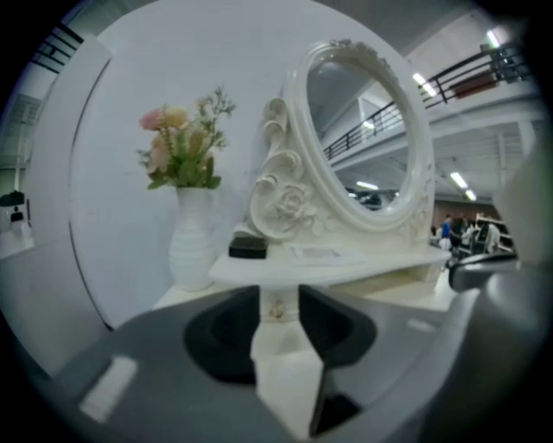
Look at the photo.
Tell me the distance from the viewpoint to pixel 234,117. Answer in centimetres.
25.8cm

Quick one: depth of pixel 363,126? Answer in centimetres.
269.3cm

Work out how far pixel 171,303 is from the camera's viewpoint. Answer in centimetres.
17.3cm

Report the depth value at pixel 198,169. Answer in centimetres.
18.5cm

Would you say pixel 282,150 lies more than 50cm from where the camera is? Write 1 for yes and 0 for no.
0

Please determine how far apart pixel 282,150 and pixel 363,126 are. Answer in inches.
164.1in

